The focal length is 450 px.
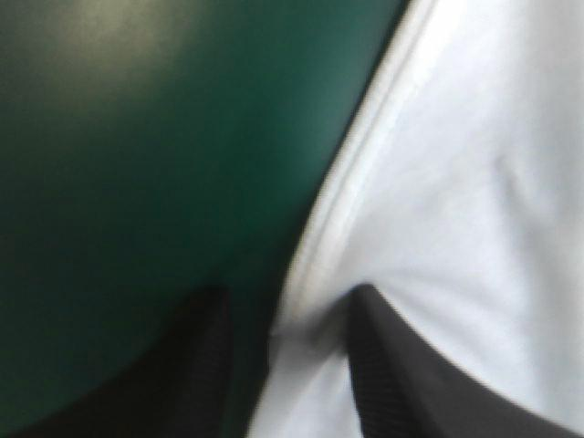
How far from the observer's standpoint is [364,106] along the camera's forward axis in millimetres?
100

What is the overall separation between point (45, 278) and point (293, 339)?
0.200 ft

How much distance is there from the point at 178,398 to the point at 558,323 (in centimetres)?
10.5

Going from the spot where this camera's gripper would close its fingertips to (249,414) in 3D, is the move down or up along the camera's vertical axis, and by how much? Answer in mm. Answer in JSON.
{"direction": "down", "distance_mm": 28}

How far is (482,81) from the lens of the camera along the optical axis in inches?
4.05

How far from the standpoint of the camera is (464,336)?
124 millimetres

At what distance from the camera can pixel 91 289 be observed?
0.353 ft

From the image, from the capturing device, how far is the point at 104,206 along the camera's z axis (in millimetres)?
101

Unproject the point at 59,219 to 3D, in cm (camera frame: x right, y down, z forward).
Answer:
(-5.1, 0.5, 10.2)

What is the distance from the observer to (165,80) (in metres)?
0.094

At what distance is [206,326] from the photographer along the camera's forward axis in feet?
0.303

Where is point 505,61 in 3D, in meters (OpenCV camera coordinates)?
(0.049, -0.030, 0.102)

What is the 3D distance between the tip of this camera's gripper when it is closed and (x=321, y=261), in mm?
21

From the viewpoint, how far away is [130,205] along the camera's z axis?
102mm

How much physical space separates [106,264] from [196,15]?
5.9 cm

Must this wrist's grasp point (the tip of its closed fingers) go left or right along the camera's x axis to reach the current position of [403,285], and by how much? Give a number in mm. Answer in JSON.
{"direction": "right", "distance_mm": 28}

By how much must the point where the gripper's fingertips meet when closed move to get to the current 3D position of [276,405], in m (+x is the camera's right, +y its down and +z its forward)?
(-0.005, 0.024, 0.001)

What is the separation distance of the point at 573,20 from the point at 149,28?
9.0 centimetres

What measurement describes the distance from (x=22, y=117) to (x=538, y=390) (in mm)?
150

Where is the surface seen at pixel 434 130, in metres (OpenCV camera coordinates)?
(0.034, -0.016, 0.106)

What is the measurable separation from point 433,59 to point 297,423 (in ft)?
0.326

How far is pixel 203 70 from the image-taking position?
0.306ft
